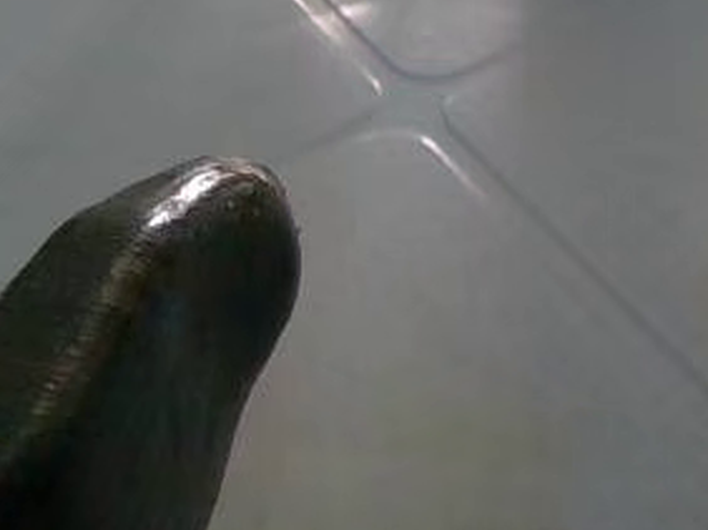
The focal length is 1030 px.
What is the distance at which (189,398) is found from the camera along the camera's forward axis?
3.34 inches

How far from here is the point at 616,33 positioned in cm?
19.3

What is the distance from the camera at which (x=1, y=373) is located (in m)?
0.069

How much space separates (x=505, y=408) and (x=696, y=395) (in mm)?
23

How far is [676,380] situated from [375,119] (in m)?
0.079

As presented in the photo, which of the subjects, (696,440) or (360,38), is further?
(360,38)

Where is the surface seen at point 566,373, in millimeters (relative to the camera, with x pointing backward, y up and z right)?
(-127, -14, 27)

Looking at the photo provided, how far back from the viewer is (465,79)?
18.7 centimetres

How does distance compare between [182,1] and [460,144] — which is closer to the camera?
[460,144]

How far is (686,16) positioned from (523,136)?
5.4 centimetres

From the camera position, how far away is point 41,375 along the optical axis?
2.68 inches

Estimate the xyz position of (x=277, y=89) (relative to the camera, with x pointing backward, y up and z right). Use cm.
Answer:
(-19.4, 3.3, -1.4)

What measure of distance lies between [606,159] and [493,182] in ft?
0.062

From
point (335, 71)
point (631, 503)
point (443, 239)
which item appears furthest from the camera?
point (335, 71)

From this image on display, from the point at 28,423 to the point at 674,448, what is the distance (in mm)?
76

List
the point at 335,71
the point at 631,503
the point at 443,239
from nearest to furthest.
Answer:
1. the point at 631,503
2. the point at 443,239
3. the point at 335,71

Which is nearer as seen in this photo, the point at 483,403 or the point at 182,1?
the point at 483,403

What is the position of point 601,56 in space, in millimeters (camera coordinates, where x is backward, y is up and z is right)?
(-187, 39, 47)

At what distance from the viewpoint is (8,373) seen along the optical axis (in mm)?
69

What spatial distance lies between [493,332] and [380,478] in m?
0.026

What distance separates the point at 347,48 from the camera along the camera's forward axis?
0.203m

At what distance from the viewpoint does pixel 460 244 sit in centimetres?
15.0

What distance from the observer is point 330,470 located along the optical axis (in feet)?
0.399
